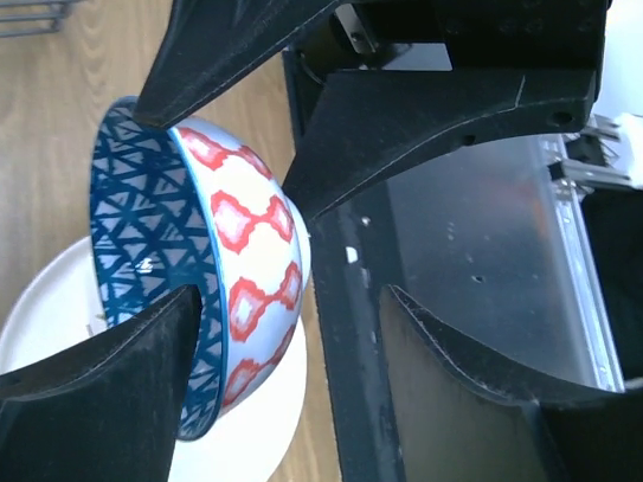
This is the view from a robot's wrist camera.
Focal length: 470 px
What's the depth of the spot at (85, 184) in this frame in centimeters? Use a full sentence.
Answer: The spot at (85, 184) appears at a camera distance of 34.9 centimeters.
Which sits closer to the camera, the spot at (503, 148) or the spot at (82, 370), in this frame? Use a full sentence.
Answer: Of the spot at (82, 370) and the spot at (503, 148), the one nearer the lens is the spot at (82, 370).
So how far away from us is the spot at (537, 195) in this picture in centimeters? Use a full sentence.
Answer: From the lens, the spot at (537, 195) is about 74.8 centimeters away.
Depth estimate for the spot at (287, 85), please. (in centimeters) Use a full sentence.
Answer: From where the picture was taken, the spot at (287, 85) is about 49.2 centimeters away.
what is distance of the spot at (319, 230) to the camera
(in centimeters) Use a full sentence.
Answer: The estimated depth of the spot at (319, 230) from the camera is 47.3 centimeters.
